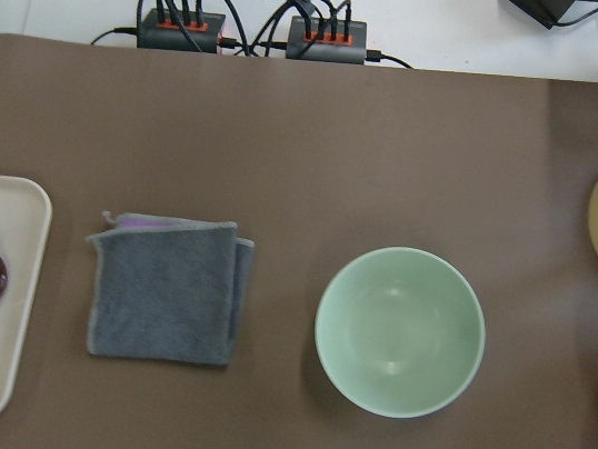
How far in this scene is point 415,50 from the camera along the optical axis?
2.078 ft

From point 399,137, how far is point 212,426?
1.037 feet

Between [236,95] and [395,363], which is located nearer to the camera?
[395,363]

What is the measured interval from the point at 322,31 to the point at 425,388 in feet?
1.30

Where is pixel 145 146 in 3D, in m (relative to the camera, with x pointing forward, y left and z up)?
(0.503, 0.148, 0.075)

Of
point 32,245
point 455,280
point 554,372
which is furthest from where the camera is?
point 32,245

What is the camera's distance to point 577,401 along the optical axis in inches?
17.35

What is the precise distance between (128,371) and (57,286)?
0.336ft

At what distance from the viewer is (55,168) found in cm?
49.9

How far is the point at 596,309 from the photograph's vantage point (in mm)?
459

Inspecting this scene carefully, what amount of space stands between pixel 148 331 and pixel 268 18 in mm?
408

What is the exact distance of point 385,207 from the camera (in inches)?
19.05

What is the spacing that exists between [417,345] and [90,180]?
1.112 ft

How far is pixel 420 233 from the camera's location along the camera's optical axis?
478 mm

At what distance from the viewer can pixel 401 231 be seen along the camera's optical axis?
47.8cm

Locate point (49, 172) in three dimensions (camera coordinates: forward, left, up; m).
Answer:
(0.498, 0.236, 0.049)

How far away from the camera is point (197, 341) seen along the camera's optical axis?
0.45 meters

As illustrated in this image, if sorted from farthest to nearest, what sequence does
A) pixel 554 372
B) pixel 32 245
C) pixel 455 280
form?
pixel 32 245 > pixel 554 372 > pixel 455 280

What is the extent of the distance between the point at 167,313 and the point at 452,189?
0.29 metres

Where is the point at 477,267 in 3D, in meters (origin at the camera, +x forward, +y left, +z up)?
(0.470, -0.166, -0.040)

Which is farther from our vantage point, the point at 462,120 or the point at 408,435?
the point at 462,120

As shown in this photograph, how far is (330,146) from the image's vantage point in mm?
499

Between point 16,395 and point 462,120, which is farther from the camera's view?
point 462,120
